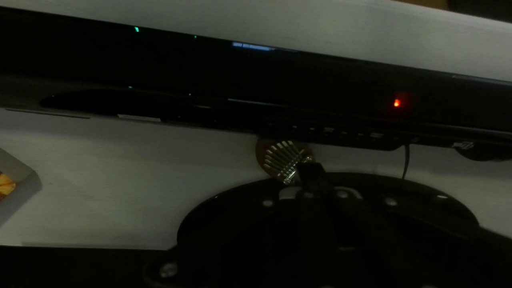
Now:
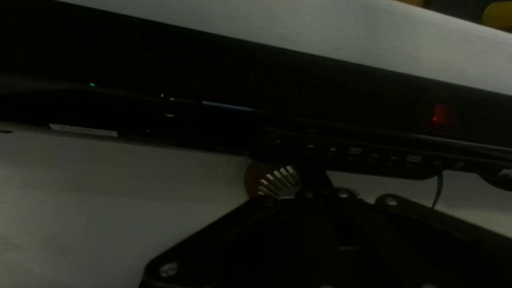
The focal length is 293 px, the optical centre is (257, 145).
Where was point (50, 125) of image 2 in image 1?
[118, 115]
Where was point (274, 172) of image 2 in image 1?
[277, 144]
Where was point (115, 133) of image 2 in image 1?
[159, 119]
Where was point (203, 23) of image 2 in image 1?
[219, 28]
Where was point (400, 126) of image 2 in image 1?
[365, 110]
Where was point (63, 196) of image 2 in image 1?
[121, 161]
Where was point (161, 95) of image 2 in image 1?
[189, 94]
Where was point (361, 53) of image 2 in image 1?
[349, 45]
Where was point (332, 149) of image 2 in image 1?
[311, 128]
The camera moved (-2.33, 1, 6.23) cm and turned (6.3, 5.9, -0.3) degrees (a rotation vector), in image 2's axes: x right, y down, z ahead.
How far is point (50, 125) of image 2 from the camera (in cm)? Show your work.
In image 1: (118, 115)
Lens distortion: small
Without the rotation = (118, 115) rotated by (-6.3, -5.9, 0.3) degrees = (80, 146)
Parallax in x = 80 − 50 = 30 px
Pixels from centre = 80 − 257 = -177 px
Depth = (focal length × move right − pixels from centre × move ahead) / parallax = (293 × (-2.33) − (-177) × 6.23) / 30 = (-682.69 − (-1102.71)) / 30 = 420.02 / 30 = 14.0 cm
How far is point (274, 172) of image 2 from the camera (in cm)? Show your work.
In image 1: (277, 144)
Lens distortion: small
Without the rotation = (277, 144) rotated by (-6.3, -5.9, 0.3) degrees = (247, 176)
Parallax in x = 247 − 274 = -27 px
Pixels from centre = 247 − 257 = -10 px
Depth = (focal length × move right − pixels from centre × move ahead) / parallax = (293 × (-2.33) − (-10) × 6.23) / (-27) = (-682.69 − (-62.3)) / (-27) = -620.39 / (-27) = 23.0 cm
